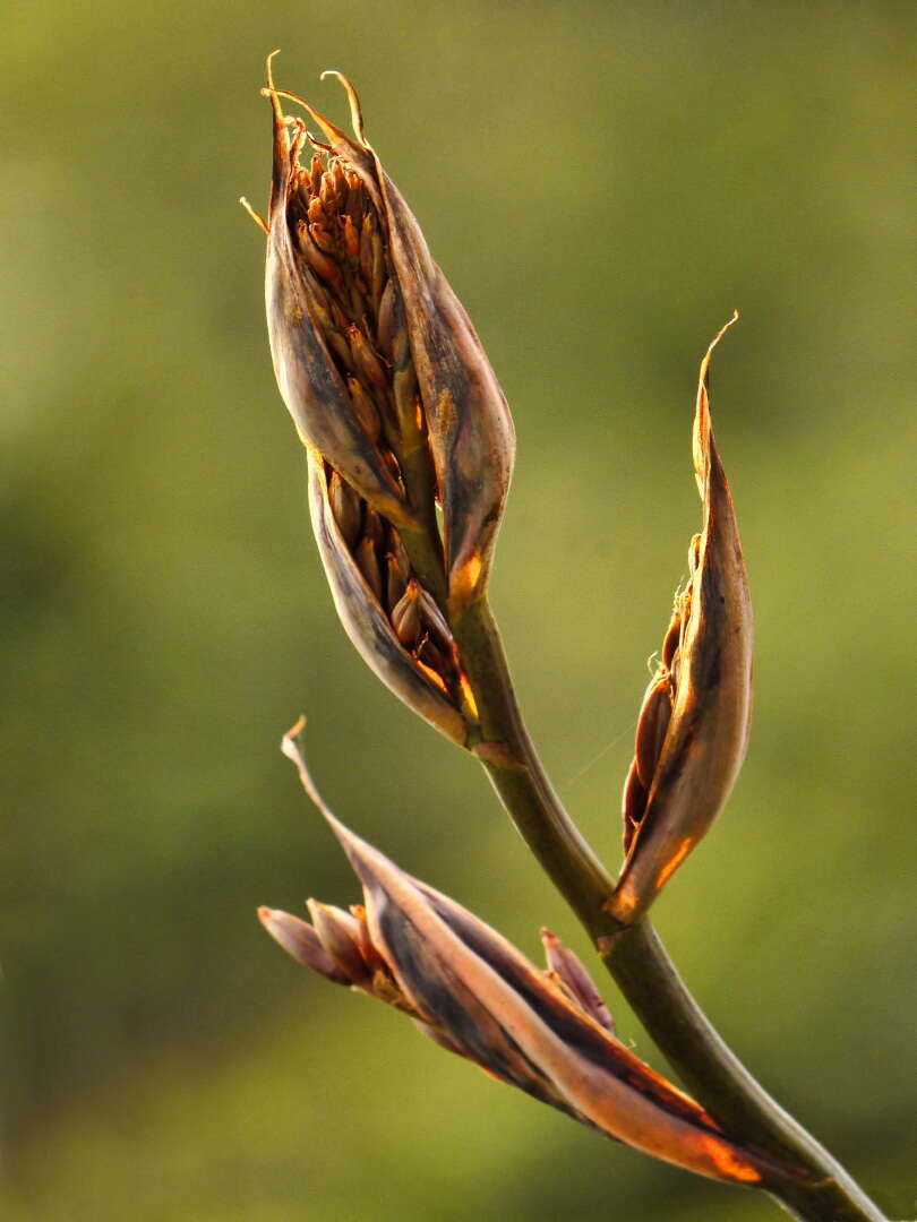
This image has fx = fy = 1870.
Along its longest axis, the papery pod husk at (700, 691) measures 117 mm.
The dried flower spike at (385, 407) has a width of 37 mm.
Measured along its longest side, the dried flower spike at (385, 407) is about 128 mm.
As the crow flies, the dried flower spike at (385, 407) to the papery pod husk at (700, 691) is 80 mm.
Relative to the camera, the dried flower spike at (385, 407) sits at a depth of 343 mm.
